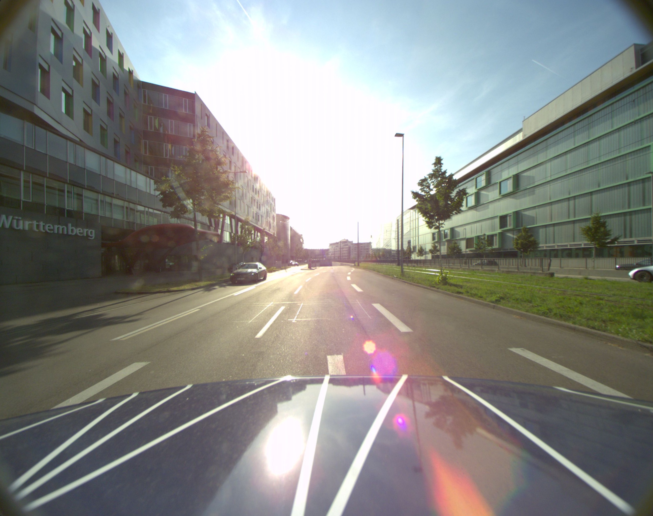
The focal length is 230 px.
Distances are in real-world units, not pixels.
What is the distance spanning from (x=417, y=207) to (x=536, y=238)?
43640 mm

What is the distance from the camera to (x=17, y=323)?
6.65 m

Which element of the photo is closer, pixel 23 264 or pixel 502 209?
pixel 23 264

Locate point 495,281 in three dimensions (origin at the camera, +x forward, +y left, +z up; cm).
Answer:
(1444, -1056, -133)

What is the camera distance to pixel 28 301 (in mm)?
10056

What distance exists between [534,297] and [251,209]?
6302cm

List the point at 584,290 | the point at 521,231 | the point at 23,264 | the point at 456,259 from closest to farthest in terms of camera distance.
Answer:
the point at 584,290 < the point at 23,264 < the point at 456,259 < the point at 521,231

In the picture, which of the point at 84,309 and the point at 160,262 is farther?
the point at 160,262

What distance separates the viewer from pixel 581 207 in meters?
33.5

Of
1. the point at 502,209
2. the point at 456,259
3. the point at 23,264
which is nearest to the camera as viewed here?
the point at 23,264

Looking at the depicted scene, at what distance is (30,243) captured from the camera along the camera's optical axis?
15.5 m

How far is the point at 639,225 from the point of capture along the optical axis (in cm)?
2741

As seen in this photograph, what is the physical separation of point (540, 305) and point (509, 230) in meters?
50.5

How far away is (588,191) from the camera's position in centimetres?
3248

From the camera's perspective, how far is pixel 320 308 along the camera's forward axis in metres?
7.99

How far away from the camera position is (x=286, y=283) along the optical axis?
54.1 feet

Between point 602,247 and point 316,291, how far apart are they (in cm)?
3673

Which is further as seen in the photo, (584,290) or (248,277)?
(248,277)

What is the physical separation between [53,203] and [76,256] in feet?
15.8

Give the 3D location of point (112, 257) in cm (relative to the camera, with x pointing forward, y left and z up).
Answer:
(2701, 2539, 34)

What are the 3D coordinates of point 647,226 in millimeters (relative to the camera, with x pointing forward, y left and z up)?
(26730, -37270, 3952)

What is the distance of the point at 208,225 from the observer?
41.4m

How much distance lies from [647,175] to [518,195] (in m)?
18.3
